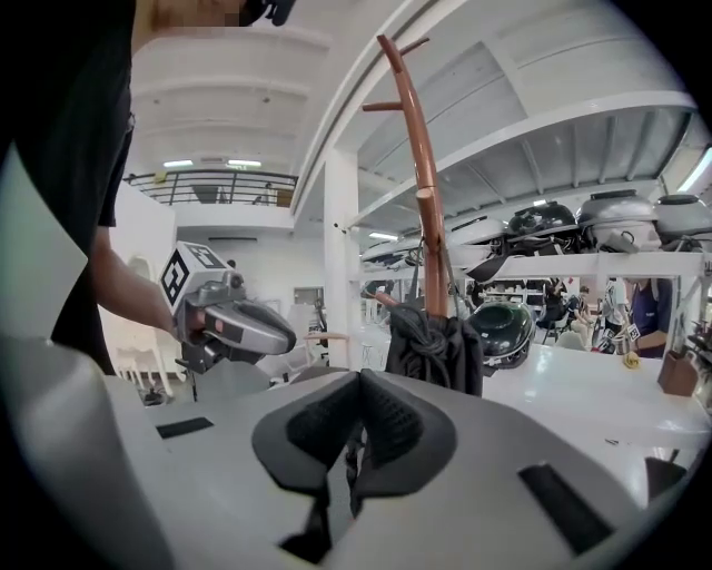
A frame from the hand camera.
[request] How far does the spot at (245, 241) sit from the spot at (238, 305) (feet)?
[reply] 15.6 feet
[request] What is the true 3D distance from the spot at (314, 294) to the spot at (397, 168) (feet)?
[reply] 12.6 feet
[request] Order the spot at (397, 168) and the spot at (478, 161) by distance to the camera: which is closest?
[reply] the spot at (478, 161)
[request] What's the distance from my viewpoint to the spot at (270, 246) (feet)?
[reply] 13.7 feet
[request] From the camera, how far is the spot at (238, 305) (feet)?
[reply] 0.7 feet
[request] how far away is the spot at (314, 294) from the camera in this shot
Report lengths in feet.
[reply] 15.9 feet
